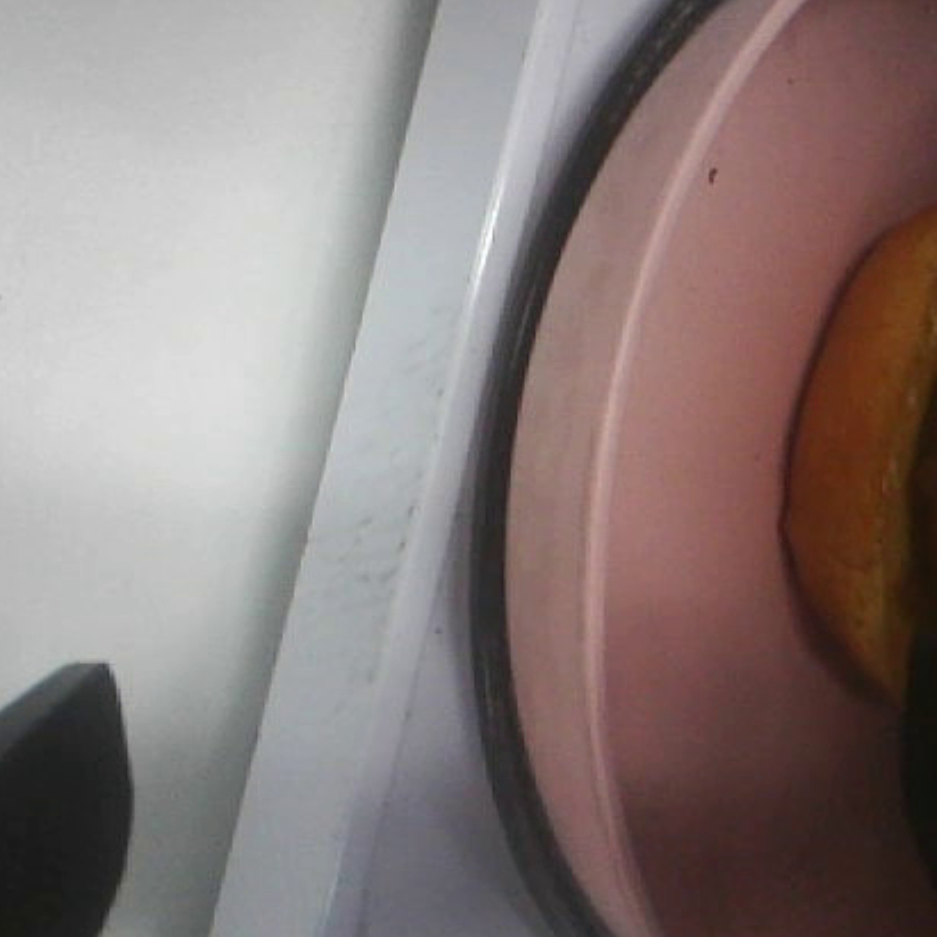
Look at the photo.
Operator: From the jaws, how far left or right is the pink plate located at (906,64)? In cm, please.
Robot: 8cm right
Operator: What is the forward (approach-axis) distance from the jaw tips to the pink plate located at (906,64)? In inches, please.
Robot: 5in
